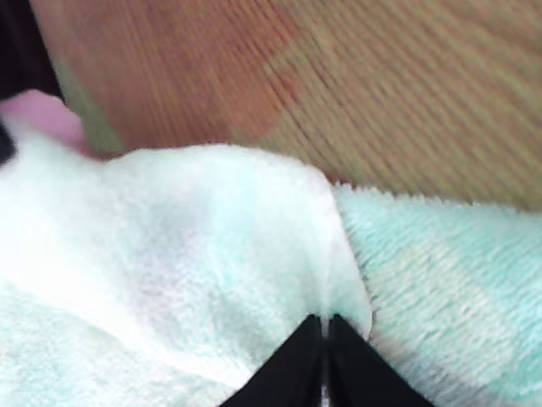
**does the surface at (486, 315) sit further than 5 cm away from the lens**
yes

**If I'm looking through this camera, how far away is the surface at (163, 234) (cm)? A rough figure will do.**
about 16 cm

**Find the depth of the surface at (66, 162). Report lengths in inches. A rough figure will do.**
about 7 in

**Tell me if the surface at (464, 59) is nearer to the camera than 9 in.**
yes

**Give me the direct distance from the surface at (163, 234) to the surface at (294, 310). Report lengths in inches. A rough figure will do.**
about 2 in

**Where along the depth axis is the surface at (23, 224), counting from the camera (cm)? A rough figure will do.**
about 19 cm

